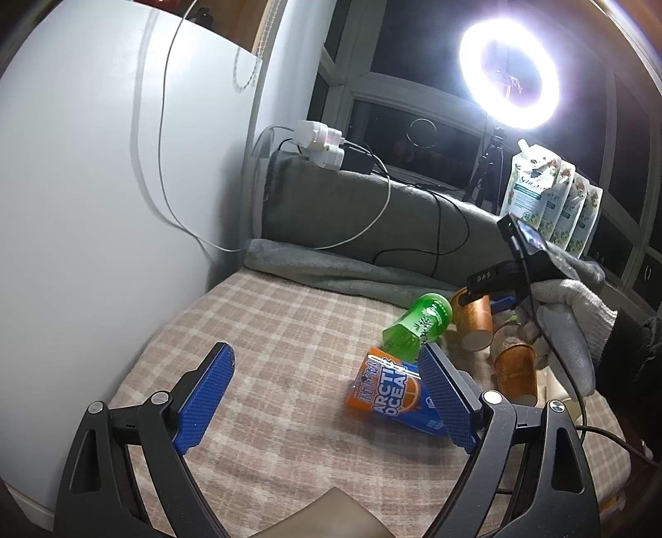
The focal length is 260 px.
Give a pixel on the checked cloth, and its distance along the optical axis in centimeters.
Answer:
[269, 331], 32.1 centimeters

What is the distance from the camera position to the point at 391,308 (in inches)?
16.83

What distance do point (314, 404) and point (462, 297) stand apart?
9.99 inches

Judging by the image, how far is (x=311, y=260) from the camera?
43.1 centimetres

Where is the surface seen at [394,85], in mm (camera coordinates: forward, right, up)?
(884, 304, 855)

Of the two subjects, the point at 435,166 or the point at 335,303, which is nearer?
the point at 335,303

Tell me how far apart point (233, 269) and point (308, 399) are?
370 mm

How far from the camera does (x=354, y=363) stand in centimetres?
30.0

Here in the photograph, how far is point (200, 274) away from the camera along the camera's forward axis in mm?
407

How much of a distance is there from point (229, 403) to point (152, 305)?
0.616 feet

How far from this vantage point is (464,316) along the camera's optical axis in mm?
332

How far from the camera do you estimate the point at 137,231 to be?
0.784 feet

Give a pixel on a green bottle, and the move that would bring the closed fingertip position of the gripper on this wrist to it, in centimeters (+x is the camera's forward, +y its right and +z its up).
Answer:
(418,327), offset (16.7, 11.4, -3.0)

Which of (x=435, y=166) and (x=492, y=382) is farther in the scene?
(x=435, y=166)

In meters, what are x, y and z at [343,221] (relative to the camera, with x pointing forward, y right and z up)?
(0.444, 0.030, 0.095)

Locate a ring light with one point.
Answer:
(509,75)

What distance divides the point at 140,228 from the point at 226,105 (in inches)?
9.12

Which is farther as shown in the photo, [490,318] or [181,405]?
[490,318]

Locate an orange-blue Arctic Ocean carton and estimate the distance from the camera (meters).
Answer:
(393,393), 0.209 meters

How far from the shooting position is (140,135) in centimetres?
19.0

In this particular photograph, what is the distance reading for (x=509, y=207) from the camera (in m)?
0.489
